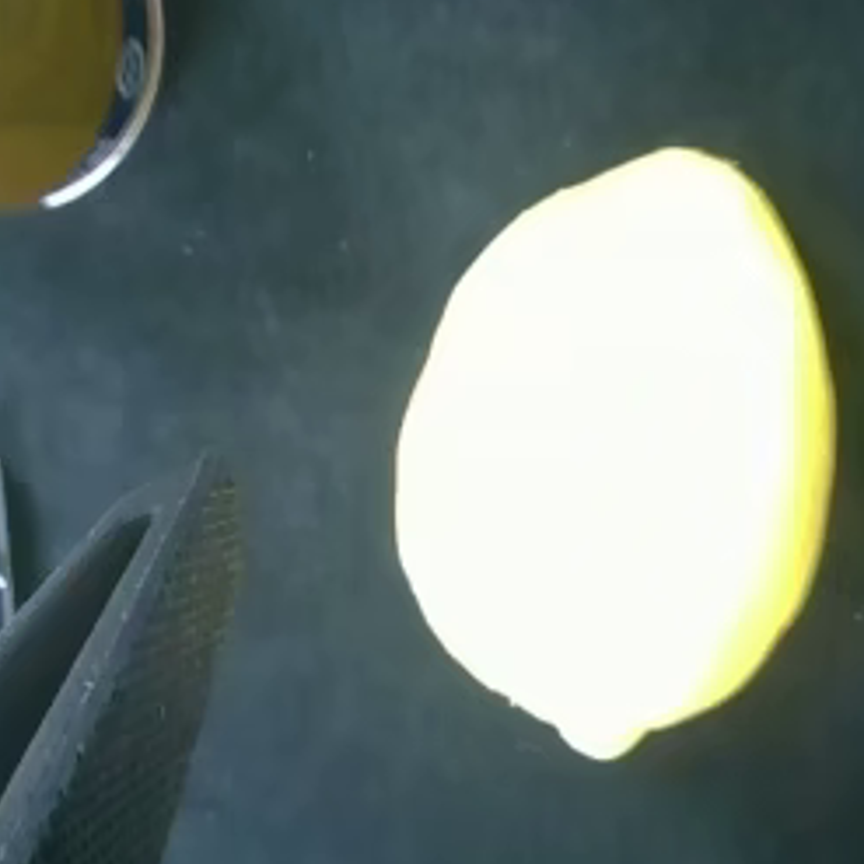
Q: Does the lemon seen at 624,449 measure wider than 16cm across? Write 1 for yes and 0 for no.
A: 0
